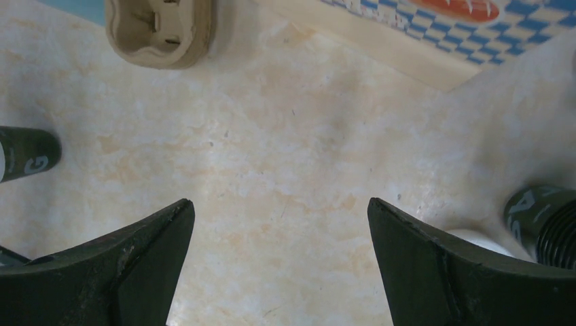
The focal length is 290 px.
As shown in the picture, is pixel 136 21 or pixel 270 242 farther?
pixel 270 242

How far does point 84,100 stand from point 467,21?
475 mm

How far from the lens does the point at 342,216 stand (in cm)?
35.6

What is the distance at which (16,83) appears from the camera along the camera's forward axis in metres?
0.449

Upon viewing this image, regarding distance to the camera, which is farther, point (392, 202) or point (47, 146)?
point (47, 146)

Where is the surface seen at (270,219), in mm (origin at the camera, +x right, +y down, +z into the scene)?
(-23, 70, 379)

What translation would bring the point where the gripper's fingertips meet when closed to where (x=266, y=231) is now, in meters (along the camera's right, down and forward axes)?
(-0.024, 0.067, 0.234)

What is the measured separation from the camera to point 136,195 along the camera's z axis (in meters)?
0.425

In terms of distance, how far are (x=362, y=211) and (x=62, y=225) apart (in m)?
0.468

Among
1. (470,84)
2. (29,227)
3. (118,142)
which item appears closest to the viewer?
(470,84)

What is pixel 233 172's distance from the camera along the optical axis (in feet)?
1.255

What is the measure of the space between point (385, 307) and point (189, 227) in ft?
1.014

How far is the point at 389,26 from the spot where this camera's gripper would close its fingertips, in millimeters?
160

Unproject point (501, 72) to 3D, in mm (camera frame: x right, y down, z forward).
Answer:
(218, -95, 296)

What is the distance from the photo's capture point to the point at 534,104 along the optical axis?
0.293 metres

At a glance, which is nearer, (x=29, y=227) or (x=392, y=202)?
(x=392, y=202)

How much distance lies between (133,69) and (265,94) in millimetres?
193

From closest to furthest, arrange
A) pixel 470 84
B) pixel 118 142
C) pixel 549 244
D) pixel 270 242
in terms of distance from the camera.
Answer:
pixel 549 244
pixel 470 84
pixel 270 242
pixel 118 142

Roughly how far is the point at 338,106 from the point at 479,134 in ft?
0.500

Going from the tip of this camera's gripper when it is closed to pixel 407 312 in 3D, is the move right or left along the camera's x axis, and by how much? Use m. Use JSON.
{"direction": "right", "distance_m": 0.046}

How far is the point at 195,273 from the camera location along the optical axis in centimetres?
41.9

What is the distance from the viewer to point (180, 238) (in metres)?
0.130

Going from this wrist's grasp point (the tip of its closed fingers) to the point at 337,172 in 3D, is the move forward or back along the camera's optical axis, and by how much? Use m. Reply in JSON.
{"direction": "forward", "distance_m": 0.201}

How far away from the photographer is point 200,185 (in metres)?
0.397

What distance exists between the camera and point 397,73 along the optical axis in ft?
1.050

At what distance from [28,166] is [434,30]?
50.6 centimetres

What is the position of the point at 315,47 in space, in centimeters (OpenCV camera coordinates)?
(3.1, -13.5, 33.7)
